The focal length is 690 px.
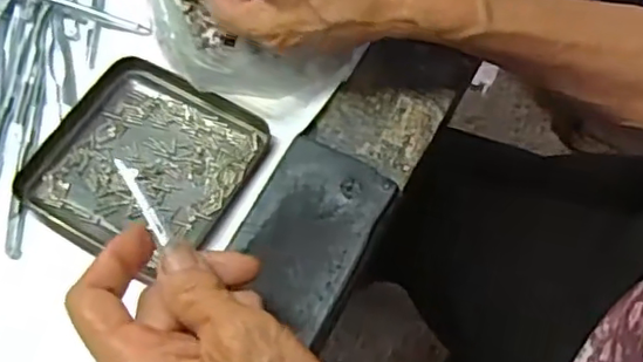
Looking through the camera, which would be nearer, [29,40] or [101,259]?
[101,259]

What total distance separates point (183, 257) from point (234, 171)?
89 mm

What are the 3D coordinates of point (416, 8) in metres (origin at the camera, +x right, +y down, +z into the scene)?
(0.043, -0.079, 0.316)

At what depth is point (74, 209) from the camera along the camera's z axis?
329 mm

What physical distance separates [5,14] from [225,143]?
14.9 centimetres

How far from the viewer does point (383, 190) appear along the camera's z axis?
12.95 inches

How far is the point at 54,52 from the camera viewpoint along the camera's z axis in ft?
1.214

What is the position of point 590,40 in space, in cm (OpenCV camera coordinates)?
(12.7, -6.6, 32.8)

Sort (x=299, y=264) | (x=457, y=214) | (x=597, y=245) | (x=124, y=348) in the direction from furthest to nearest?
(x=457, y=214), (x=597, y=245), (x=299, y=264), (x=124, y=348)

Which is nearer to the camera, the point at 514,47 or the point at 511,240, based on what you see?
the point at 514,47

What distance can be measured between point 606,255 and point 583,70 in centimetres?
14.8

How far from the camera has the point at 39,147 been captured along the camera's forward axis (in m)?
0.339

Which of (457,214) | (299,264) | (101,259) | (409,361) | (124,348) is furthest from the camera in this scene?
(409,361)

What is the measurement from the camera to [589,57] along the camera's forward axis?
33.1 centimetres

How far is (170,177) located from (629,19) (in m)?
0.237

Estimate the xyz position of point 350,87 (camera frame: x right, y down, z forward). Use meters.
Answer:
(0.016, -0.050, 0.366)

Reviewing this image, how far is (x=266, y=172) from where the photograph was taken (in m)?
0.333

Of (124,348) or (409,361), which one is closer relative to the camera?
(124,348)

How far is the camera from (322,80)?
36.0 centimetres

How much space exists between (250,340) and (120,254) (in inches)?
2.52

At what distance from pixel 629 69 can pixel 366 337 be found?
0.714 m

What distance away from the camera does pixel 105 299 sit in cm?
23.3

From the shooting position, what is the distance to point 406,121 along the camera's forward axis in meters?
0.359
